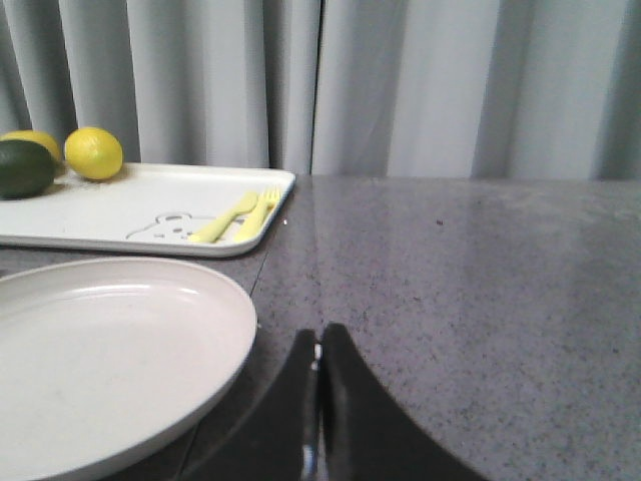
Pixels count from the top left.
The scene depth at the spot at pixel <338, 329> is 11.2 centimetres.
The scene depth at the spot at pixel <268, 340> is 31.7 centimetres.
The scene depth at the spot at pixel <444, 340> is 31.9 centimetres.
